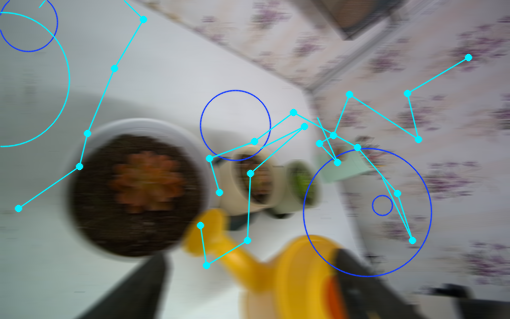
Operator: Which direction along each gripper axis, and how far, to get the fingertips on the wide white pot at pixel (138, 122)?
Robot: Left by 119 mm, up by 34 mm, forward by 120 mm
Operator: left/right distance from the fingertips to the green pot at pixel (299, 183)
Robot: Right by 101 mm
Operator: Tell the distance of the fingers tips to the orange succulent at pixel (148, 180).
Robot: Approximately 131 mm
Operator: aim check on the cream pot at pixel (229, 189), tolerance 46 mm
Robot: Nope
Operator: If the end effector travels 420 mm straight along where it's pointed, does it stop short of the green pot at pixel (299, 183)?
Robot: Nope
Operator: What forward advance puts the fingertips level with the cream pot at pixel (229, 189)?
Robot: Approximately 161 mm
